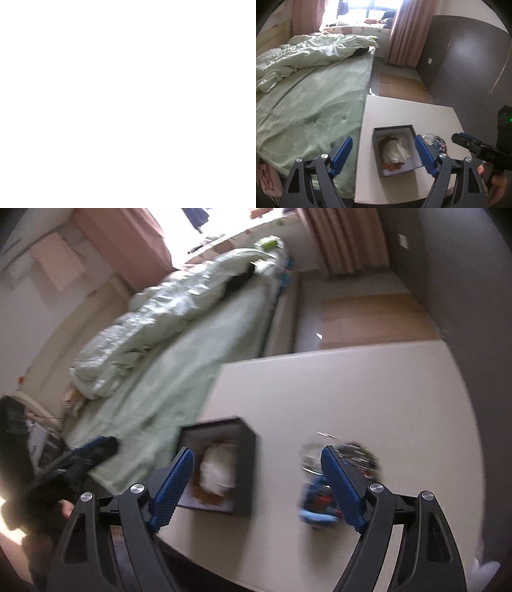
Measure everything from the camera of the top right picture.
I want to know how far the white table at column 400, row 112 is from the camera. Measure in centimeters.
35.9 cm.
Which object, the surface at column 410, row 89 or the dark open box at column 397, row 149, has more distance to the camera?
The surface at column 410, row 89 is farther.
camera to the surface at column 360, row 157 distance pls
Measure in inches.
The depth is 9.0 in.
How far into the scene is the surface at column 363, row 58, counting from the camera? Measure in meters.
Looks like 0.638 m.
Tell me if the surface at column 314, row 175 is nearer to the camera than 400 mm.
Yes.
